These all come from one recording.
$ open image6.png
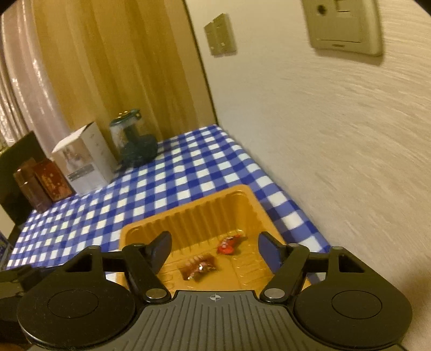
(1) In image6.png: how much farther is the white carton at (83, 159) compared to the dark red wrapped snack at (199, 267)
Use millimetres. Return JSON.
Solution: {"answer_mm": 231}
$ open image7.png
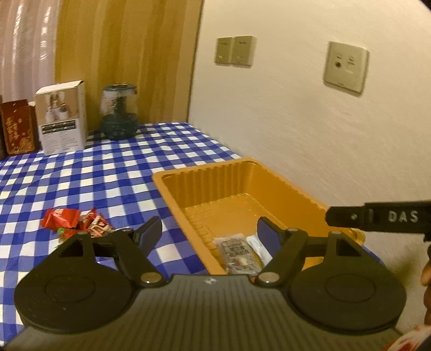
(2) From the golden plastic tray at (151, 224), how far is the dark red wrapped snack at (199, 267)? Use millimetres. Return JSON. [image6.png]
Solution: {"answer_mm": 99}
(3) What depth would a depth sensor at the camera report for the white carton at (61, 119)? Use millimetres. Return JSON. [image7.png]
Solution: {"answer_mm": 423}
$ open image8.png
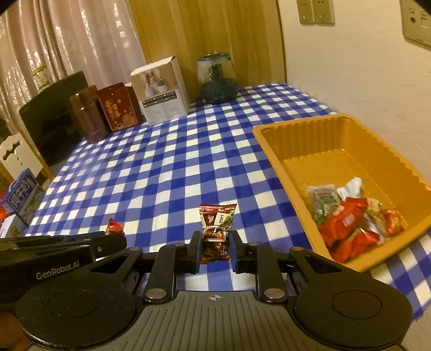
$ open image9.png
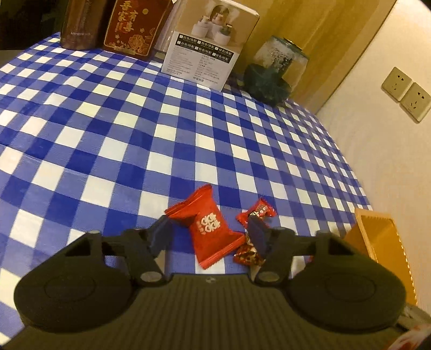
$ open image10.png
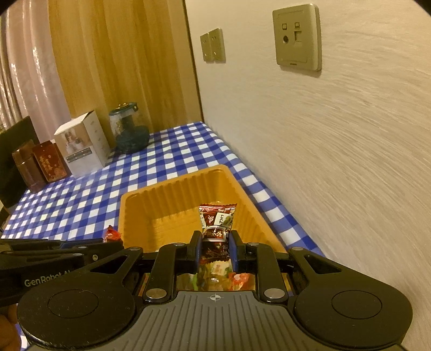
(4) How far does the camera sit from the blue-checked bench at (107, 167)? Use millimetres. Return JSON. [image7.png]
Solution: {"answer_mm": 435}
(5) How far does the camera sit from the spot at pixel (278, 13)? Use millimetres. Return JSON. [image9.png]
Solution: {"answer_mm": 379}
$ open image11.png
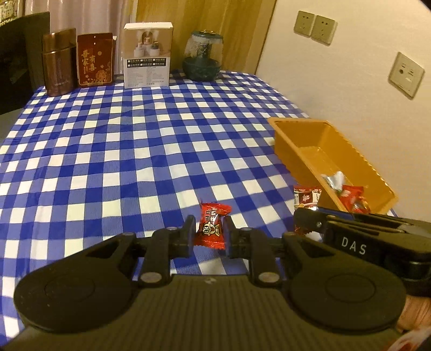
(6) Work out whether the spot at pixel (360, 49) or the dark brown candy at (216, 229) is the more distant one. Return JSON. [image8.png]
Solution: {"answer": "spot at pixel (360, 49)"}
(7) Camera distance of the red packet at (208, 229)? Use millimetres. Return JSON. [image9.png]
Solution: {"answer_mm": 164}
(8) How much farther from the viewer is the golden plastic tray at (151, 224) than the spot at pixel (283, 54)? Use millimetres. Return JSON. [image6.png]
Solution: {"answer_mm": 96}
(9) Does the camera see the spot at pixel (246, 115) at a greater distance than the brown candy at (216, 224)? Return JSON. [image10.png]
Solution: {"answer": true}
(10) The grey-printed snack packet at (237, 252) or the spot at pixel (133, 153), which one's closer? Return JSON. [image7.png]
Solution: {"answer": "grey-printed snack packet at (237, 252)"}
